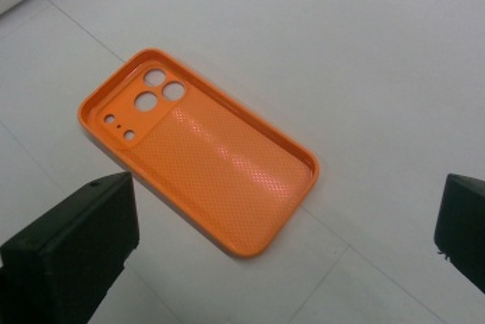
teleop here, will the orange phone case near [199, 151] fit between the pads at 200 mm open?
Yes.
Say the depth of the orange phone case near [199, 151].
0.197 m.
